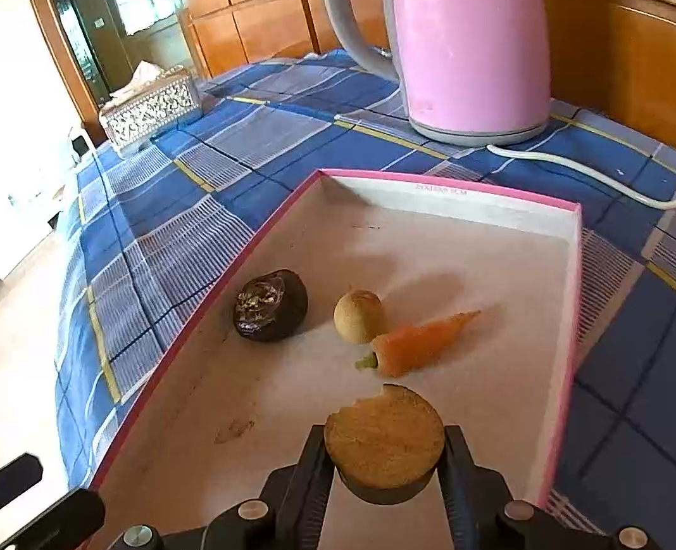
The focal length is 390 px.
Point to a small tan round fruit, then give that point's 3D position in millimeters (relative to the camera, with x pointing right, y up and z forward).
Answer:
(359, 316), at (10, -20, 186)

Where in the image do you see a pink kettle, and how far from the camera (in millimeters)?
(457, 17), 246 millimeters

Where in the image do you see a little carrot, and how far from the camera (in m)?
(425, 340), 0.175 m

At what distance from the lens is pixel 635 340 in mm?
161

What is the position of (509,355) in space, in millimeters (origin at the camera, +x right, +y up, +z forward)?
(82, -38, 171)

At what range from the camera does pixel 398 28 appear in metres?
0.29

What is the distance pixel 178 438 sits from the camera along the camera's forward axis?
0.18 metres

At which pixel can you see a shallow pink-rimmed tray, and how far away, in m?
[457, 201], 0.240 m

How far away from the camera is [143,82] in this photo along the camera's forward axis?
1.772ft

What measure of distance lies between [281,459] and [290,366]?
0.165ft

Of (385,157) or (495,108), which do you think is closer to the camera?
(495,108)

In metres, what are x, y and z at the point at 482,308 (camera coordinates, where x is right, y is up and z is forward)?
(0.076, -0.017, 0.194)

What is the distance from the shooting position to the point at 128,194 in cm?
44.2

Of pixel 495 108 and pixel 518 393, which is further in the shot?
pixel 495 108

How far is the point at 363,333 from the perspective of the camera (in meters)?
0.18

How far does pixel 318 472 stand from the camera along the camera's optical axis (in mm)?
85

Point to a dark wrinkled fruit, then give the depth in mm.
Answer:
[270, 305], 201 mm

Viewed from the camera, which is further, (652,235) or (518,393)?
(652,235)

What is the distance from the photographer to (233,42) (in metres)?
0.97

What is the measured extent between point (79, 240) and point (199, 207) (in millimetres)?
189

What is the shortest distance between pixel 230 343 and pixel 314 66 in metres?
0.59

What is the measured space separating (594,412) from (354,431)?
0.409ft
